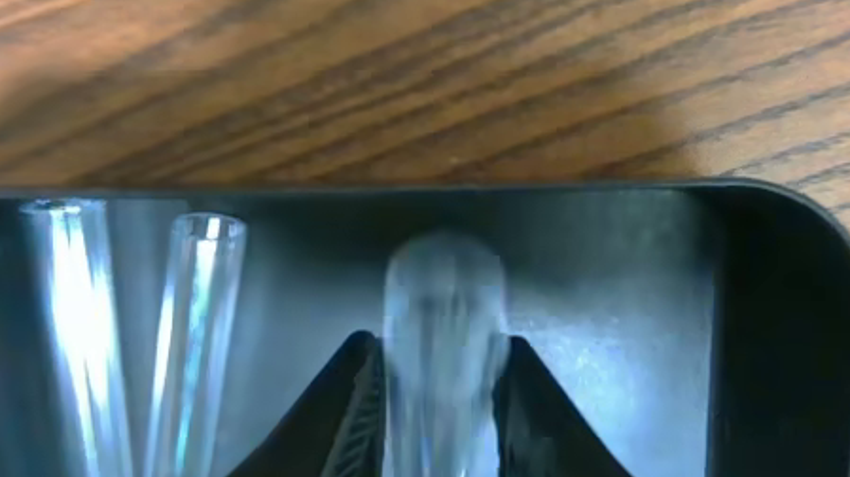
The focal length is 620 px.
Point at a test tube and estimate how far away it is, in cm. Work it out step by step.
Pixel: (201, 288)
Opposite edges: (157, 359), (224, 369)
Apparent span = sqrt((224 - 157)^2 + (369 - 359)^2) = 68 px
True span: about 1.8 cm
Distance from the camera = focal length * true span / apparent span = 620 * 1.8 / 68 = 16.4 cm
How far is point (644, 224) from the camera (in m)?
0.141
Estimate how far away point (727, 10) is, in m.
0.132
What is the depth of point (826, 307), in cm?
11.1
